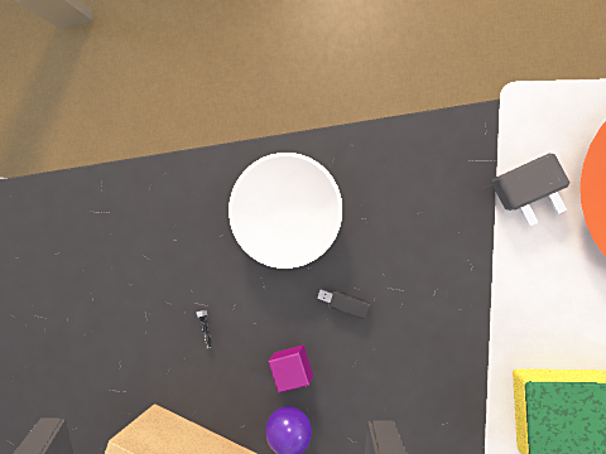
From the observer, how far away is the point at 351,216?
1.271ft

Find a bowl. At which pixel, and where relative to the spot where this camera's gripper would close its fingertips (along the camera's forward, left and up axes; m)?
(285, 209), offset (0.249, -0.013, 0.085)

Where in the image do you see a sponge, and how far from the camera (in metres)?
(597, 411), 0.323 metres

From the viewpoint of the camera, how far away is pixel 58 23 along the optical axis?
1317 mm

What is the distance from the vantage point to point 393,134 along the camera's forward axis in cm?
38.2

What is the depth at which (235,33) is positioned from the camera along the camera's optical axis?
126.2 cm

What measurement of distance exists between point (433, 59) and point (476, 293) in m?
0.966

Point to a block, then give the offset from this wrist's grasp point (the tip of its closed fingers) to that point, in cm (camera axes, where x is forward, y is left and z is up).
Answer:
[291,368], offset (22.4, -1.8, -5.0)

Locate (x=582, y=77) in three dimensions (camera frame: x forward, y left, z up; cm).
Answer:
(111.9, -69.0, 37.0)

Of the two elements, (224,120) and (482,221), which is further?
(224,120)

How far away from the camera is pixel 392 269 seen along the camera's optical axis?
1.253ft

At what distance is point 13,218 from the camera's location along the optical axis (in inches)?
17.48

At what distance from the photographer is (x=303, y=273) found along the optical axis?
39.4cm

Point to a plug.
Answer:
(345, 303)

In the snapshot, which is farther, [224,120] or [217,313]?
[224,120]

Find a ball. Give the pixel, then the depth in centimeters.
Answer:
(288,430), 35.9 centimeters

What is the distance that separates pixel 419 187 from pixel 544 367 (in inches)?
6.93

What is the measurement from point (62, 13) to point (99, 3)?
122mm

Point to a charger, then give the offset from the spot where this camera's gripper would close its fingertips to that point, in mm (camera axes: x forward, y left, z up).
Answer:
(532, 186), offset (197, -202, 101)

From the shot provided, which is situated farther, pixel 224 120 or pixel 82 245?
pixel 224 120

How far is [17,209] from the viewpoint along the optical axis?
44.3 centimetres

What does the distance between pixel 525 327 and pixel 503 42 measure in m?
1.015

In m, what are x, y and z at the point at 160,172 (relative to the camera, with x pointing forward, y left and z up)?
(0.417, 0.138, 0.053)
